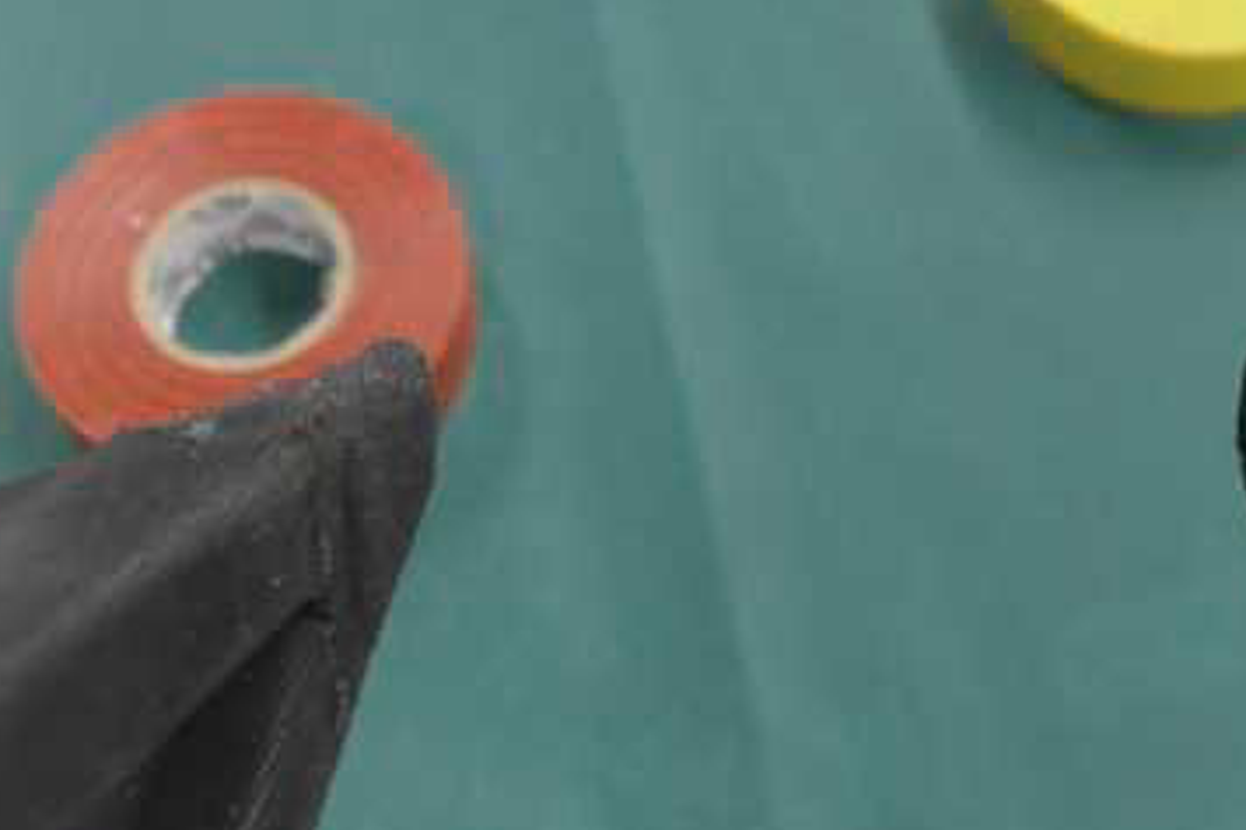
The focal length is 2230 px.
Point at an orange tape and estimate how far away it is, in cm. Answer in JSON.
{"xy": [246, 173], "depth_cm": 38.6}
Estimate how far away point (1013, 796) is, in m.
0.35
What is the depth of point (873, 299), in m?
0.40
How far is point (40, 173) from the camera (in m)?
0.40
